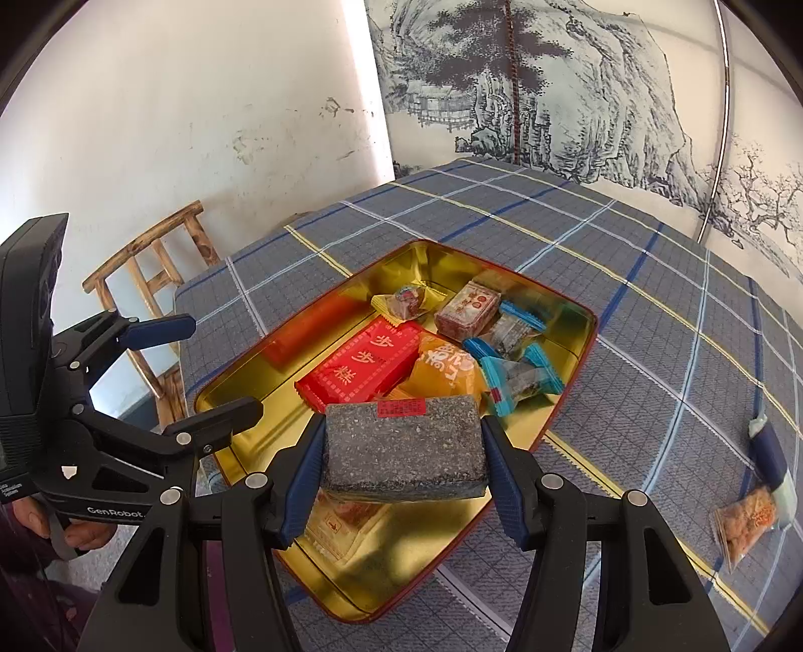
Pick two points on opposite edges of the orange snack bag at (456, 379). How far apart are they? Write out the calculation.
Real span ≈ 4.6 cm
Opposite edges: (415, 362), (482, 391)
Apparent span = √((482 - 415)² + (391 - 362)²) = 73 px
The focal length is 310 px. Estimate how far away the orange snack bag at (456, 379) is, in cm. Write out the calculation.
Depth = focal length × real span / apparent span = 310 × 4.6 / 73 = 19.5 cm
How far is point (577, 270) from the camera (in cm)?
30.1
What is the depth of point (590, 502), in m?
0.07
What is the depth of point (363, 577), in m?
0.14
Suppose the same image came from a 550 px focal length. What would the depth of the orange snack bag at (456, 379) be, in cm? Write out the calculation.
Depth = focal length × real span / apparent span = 550 × 4.6 / 73 = 34.7 cm
